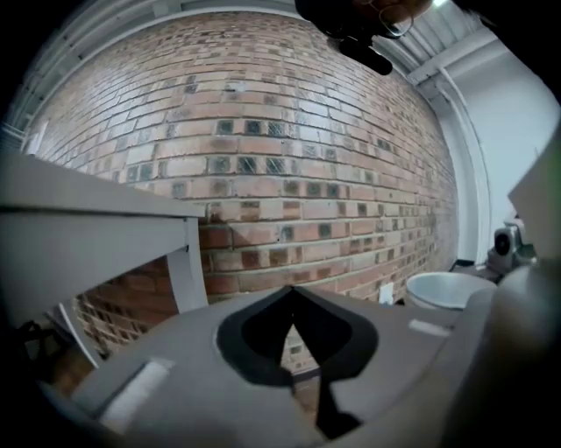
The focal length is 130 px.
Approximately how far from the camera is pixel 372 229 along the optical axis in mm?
410

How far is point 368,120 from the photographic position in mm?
416

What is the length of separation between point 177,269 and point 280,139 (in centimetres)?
38.5

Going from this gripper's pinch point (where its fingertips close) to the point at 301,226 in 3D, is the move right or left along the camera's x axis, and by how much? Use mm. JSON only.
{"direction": "right", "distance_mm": 35}

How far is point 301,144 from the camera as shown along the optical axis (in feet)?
1.117

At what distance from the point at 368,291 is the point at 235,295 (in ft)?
1.510

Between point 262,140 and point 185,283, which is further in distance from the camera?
point 262,140

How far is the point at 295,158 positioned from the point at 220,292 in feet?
1.319

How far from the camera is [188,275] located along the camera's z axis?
0.195 m

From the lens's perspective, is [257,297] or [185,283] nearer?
[257,297]

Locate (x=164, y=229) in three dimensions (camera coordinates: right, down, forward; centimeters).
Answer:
(-15.1, 0.9, 13.2)

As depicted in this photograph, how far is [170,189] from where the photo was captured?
25.7cm

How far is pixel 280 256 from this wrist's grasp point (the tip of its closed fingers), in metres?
0.222

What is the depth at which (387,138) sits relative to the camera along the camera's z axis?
0.448 metres

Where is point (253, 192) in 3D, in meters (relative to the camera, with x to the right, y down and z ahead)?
(-0.074, -0.072, 0.310)

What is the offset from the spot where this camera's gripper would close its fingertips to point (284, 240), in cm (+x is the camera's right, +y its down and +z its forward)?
(-0.8, -0.8, 22.1)

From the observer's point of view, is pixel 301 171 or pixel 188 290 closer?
pixel 188 290

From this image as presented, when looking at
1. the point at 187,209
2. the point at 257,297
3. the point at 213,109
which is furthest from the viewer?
the point at 213,109

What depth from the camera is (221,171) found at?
0.289m

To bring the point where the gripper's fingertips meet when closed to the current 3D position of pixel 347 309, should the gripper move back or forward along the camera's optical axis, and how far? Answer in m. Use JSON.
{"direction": "back", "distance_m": 0.051}

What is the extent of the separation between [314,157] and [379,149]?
1.075ft

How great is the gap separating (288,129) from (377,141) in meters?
0.389

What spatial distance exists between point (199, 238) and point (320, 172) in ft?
1.181

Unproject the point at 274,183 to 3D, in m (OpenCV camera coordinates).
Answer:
(-0.024, -0.099, 0.323)

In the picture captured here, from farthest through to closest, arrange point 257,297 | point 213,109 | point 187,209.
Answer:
point 213,109 → point 187,209 → point 257,297

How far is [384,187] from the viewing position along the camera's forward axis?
16.93 inches

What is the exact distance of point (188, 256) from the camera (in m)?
0.195
